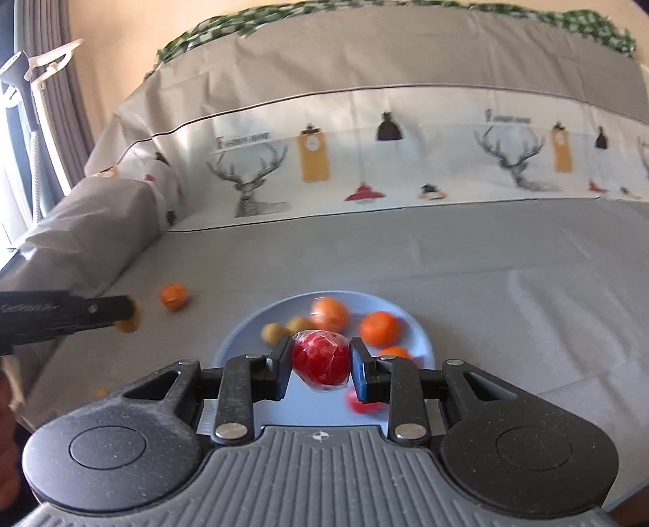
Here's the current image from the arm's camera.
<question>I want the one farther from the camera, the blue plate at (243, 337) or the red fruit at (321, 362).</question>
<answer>blue plate</answer>
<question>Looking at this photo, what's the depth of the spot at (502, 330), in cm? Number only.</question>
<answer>27.8</answer>
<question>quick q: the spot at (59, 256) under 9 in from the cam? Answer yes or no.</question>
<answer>no</answer>
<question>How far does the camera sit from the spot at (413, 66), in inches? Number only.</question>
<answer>20.4</answer>
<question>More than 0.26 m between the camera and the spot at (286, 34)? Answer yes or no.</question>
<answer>yes</answer>
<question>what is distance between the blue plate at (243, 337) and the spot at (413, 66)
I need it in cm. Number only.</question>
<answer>61.4</answer>
